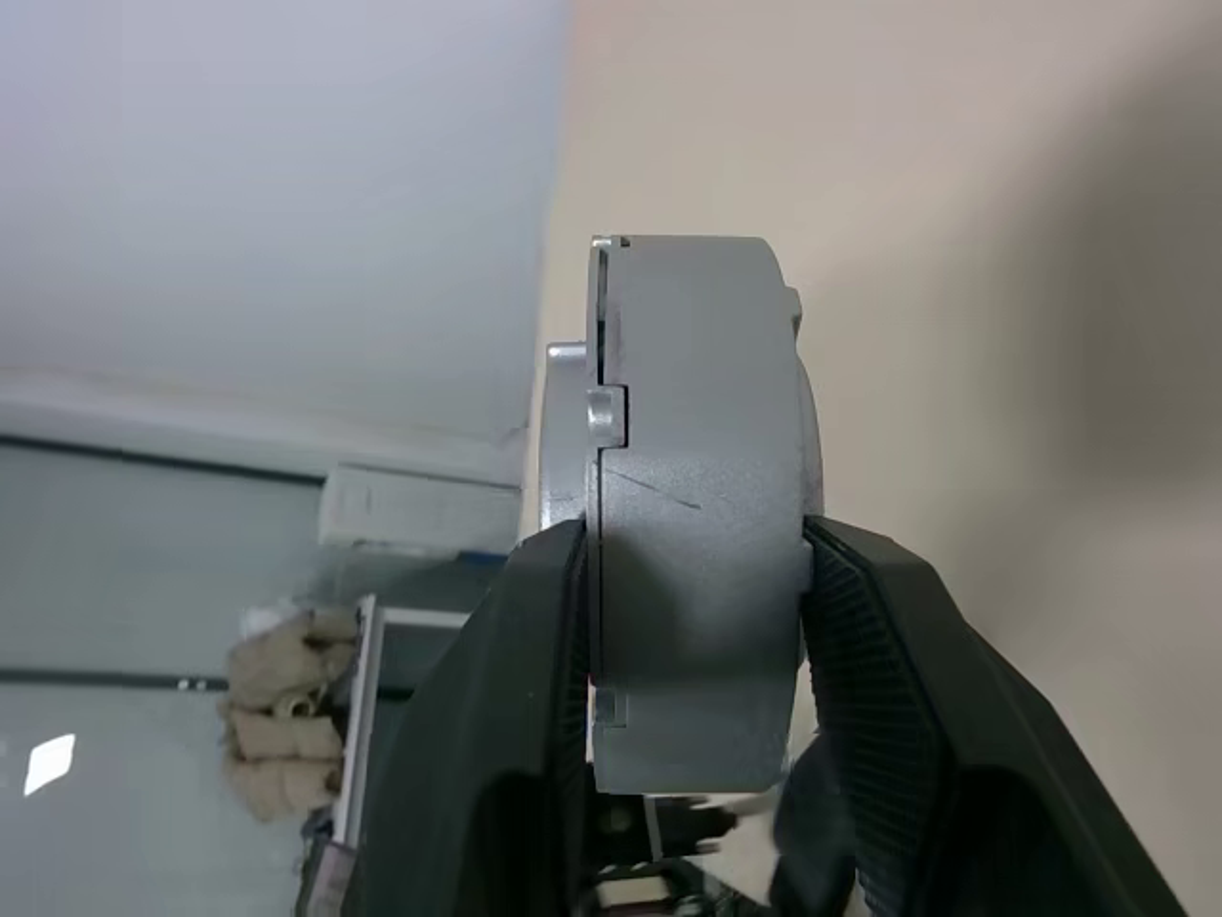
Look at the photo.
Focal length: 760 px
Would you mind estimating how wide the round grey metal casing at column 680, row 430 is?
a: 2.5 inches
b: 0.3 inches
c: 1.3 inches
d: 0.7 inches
c
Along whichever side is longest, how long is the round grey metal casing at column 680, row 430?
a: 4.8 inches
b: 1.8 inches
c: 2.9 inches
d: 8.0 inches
c
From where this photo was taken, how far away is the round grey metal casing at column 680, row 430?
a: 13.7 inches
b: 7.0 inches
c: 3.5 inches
c
